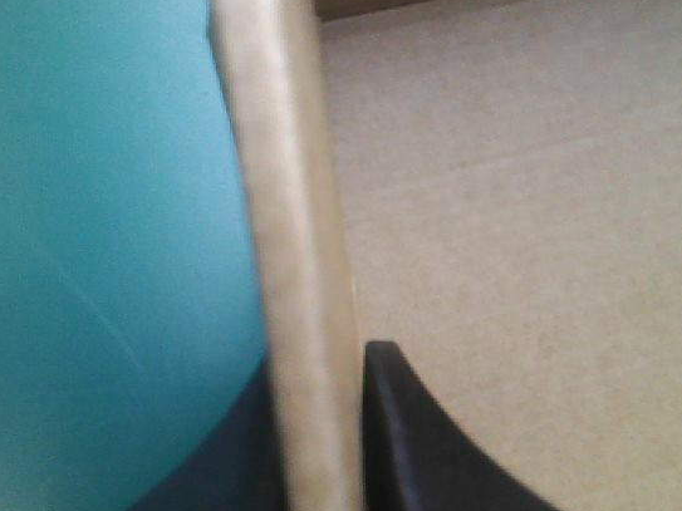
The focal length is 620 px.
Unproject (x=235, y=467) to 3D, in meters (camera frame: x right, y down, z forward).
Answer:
(-0.013, 0.026, 0.077)

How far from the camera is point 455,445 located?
0.082m

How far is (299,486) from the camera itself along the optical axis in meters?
0.084

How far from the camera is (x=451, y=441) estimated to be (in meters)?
0.083

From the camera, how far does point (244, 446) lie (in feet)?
0.268

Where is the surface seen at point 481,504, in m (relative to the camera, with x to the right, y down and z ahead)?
(0.015, 0.027, 0.069)

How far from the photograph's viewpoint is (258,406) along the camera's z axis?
0.092 meters

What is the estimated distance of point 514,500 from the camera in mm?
69

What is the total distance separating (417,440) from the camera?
8.3cm

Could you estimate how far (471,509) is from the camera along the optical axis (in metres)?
0.067

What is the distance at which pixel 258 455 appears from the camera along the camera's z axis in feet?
0.261

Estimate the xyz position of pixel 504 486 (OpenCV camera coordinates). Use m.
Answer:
(0.018, 0.026, 0.073)
